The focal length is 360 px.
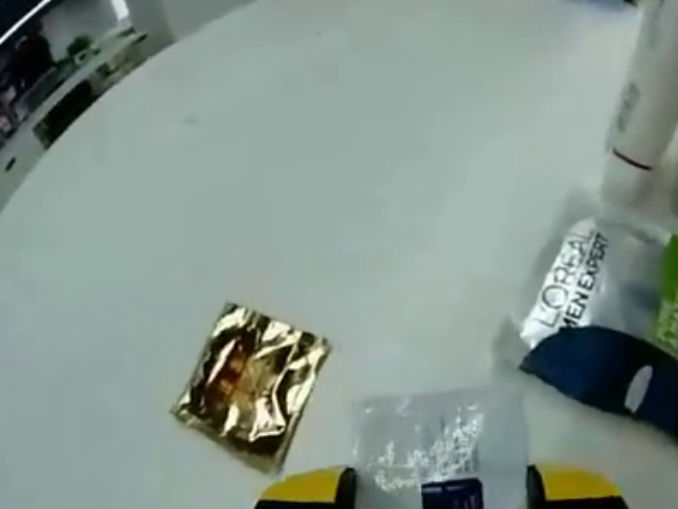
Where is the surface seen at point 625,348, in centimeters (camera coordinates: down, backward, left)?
(3.6, -11.1, -11.6)

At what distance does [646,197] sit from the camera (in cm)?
15.8

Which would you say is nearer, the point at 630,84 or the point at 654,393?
the point at 654,393

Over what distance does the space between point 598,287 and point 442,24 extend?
386 mm

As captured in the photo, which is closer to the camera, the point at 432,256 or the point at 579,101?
the point at 432,256

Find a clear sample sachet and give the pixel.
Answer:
(425, 475)

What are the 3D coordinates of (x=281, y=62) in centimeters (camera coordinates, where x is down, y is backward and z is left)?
(-22.0, -37.4, 7.7)

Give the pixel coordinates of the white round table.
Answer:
(324, 149)

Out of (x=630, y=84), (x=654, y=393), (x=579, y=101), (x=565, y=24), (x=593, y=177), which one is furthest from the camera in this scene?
(x=565, y=24)

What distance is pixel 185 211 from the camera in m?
0.24

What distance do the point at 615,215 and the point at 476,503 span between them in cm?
16.3

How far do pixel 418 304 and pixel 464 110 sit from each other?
16.0cm

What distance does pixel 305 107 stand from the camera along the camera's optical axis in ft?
0.93

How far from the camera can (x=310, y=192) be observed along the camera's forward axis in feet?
0.70

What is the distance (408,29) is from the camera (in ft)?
1.22

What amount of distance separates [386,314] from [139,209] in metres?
0.23

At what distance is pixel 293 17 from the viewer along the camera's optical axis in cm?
52.4

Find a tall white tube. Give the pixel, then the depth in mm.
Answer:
[670, 47], 83 mm

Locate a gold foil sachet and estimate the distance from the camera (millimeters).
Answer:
(252,381), 151 millimeters

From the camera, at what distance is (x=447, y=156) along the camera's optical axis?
208 mm

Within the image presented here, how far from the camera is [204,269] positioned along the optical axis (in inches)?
7.84
